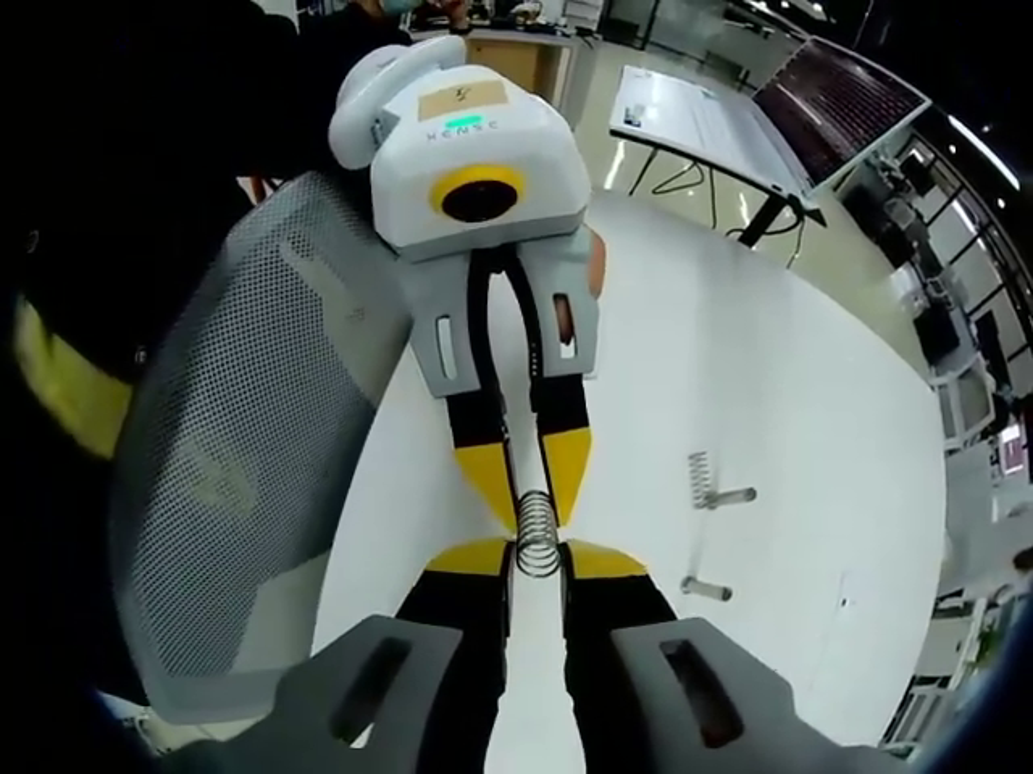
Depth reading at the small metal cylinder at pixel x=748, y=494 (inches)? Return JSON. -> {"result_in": 8.5}
